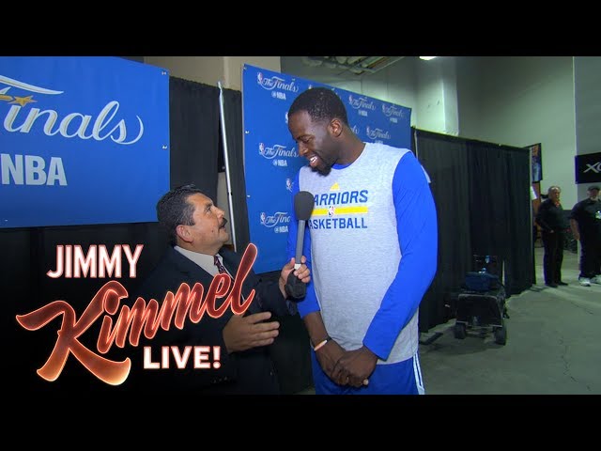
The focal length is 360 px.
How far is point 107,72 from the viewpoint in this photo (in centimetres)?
189

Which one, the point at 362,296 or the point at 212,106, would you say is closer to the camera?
the point at 362,296

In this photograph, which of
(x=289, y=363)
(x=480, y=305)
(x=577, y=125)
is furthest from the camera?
(x=577, y=125)

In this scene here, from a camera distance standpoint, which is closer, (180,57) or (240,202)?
(240,202)

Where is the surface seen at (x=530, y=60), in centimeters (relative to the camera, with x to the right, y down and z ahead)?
(718, -516, 1121)

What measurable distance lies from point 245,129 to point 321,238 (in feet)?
4.42

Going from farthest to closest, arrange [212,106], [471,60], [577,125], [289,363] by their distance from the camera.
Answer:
[471,60] → [577,125] → [289,363] → [212,106]

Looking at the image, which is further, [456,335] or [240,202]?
[456,335]

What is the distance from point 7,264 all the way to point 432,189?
4275 mm

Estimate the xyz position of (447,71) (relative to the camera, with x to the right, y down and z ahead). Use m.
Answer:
(3.74, -3.90, 9.11)

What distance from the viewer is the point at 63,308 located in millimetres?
1395

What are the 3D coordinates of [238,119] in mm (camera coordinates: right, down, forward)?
(-448, -758, 2572)

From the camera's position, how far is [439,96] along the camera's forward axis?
9141 mm

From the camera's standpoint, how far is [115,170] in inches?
75.2

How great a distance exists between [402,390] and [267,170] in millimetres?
1700

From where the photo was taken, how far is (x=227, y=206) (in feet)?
8.10

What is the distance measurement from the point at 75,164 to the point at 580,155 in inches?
327

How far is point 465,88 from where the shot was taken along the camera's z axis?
12648 millimetres

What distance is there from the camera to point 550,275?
664 centimetres

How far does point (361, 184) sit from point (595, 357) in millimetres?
3867

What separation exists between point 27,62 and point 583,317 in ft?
21.0

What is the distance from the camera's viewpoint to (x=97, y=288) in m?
1.93

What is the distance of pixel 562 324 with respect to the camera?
15.2 ft
